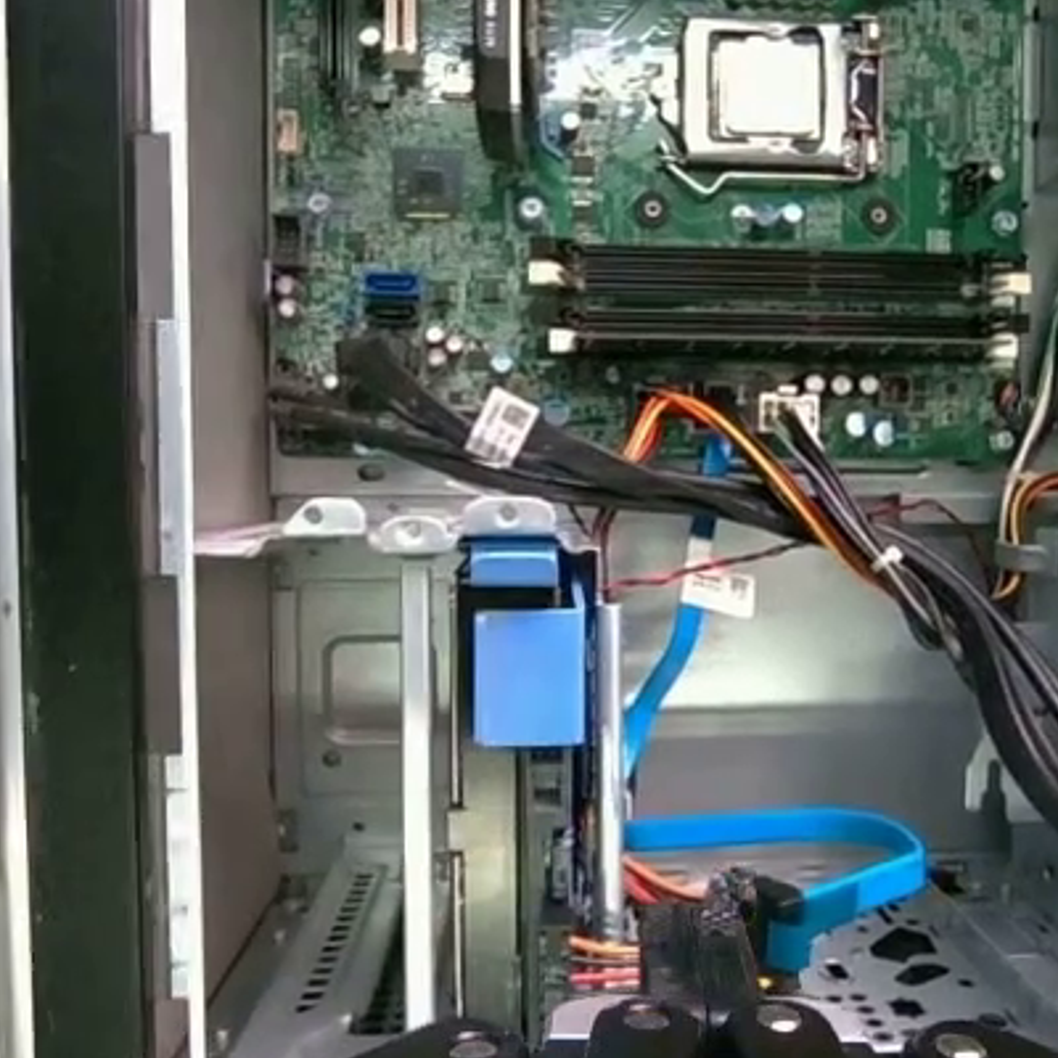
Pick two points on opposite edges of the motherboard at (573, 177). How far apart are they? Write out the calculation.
Real size ≈ 24.2 cm
Endpoints: (273, 177), (1022, 177)
Size in pixels = 1022 - 273 = 749 px
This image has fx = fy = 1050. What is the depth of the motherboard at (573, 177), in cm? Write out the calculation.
Distance = focal length · real size / size in pixels = 1050 · 24.2 / 749 = 33.9 cm
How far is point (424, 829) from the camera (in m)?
0.202
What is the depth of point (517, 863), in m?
0.209
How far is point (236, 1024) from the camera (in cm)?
24.1
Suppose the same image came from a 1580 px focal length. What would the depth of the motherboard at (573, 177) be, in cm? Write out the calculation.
Distance = focal length · real size / size in pixels = 1580 · 24.2 / 749 = 51.0 cm
